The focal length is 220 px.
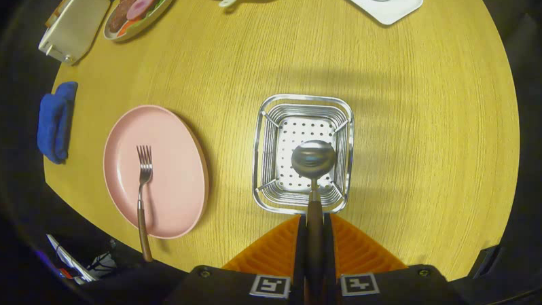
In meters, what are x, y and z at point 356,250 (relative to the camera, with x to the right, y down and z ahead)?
(0.040, 0.061, 0.097)

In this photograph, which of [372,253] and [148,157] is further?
[148,157]

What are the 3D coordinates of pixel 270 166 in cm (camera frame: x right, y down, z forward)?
(-0.1, 1.9, 26.1)

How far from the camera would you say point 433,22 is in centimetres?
22.1

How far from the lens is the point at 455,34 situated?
21.2 cm

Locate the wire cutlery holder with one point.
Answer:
[303,111]

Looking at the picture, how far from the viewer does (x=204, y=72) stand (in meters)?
0.295

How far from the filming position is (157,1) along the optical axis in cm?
29.5

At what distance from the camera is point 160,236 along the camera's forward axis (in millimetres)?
269

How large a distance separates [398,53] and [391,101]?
89 millimetres

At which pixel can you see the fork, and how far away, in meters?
(144, 179), 0.298 meters

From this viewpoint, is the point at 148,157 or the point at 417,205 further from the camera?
the point at 148,157

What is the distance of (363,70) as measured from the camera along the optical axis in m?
0.249

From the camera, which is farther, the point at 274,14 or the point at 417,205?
the point at 274,14

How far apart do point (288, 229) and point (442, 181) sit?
8.99 inches

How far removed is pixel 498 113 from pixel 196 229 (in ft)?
1.682

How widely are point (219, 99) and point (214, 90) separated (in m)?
0.019

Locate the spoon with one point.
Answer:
(313, 159)

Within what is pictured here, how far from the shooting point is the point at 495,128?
0.198 metres

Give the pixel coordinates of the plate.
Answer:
[176,149]

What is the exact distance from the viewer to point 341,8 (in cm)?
25.6
